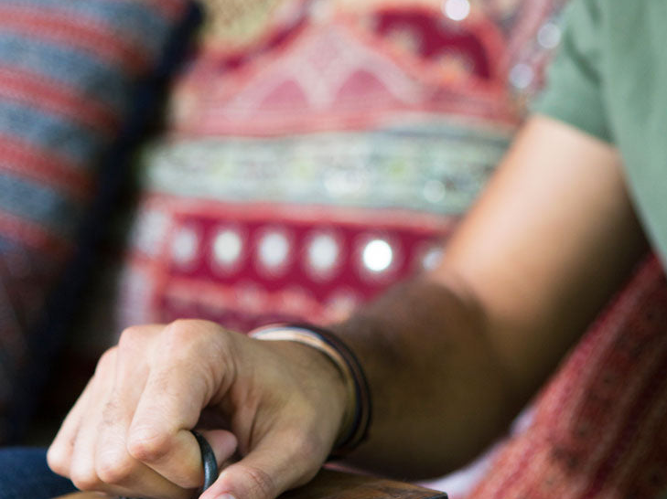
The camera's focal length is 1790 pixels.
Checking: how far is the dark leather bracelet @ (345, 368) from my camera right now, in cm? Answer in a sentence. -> By my estimate, the dark leather bracelet @ (345, 368) is 79.7 centimetres from the camera.
